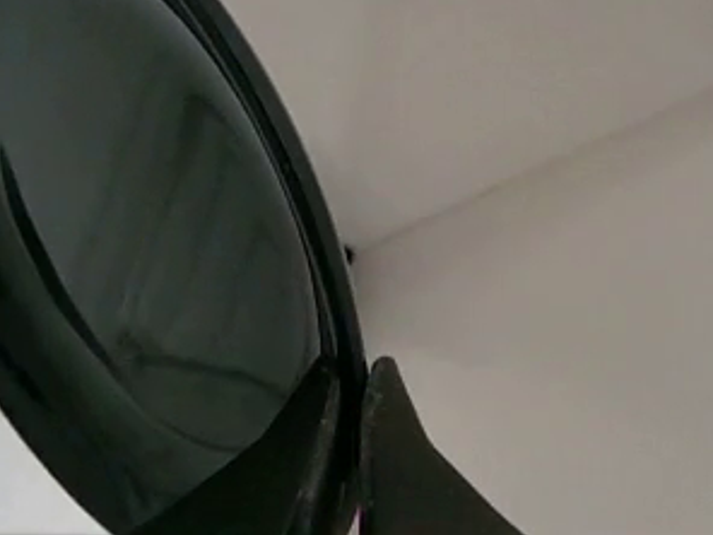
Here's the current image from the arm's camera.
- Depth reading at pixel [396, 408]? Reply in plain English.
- The distance from the camera to pixel [396, 408] is 11.6 cm.
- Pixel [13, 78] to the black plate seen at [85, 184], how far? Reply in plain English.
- The real-world distance between pixel [13, 78] and the black plate seen at [85, 184] is approximately 2.2 cm.
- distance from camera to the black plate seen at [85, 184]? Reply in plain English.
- The camera sees the black plate seen at [85, 184] at a depth of 17.3 cm.
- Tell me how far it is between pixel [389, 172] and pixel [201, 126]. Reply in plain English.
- The estimated distance from pixel [201, 126] to pixel [389, 172] is 46.6 cm.
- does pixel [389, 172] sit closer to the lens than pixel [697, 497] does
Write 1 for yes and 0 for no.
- 0
